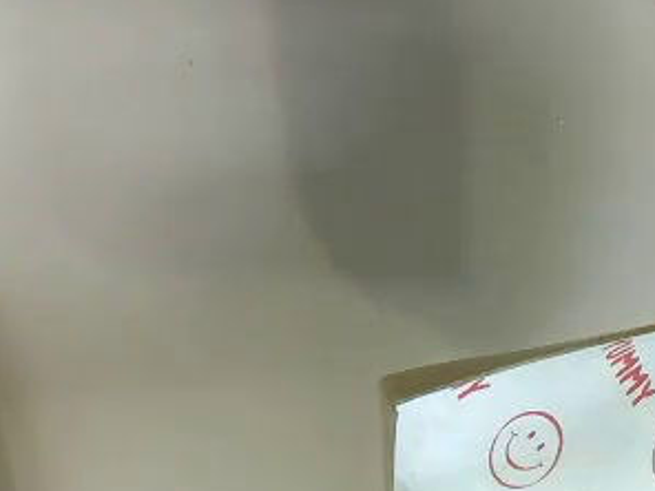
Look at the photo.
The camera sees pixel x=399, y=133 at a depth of 29 centimeters.
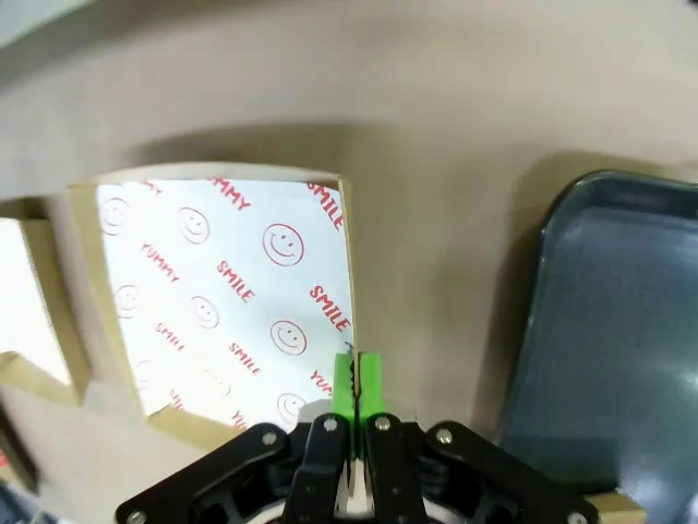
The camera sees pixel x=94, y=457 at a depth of 30 centimeters.
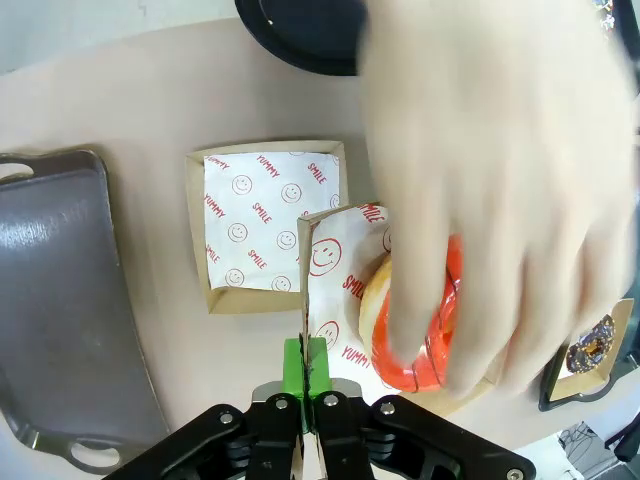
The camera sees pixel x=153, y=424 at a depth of 37 centimeters.
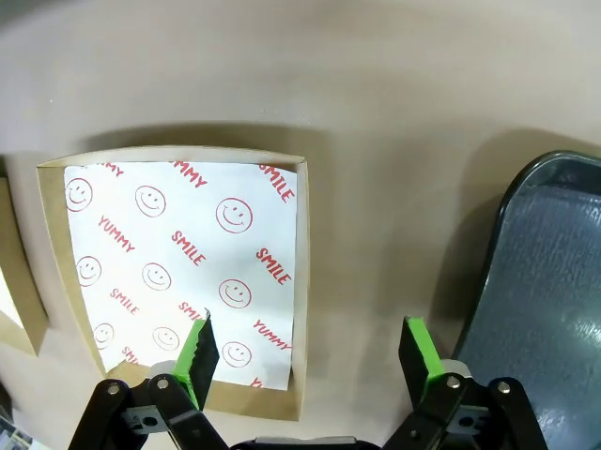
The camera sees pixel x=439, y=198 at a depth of 14 centimeters.
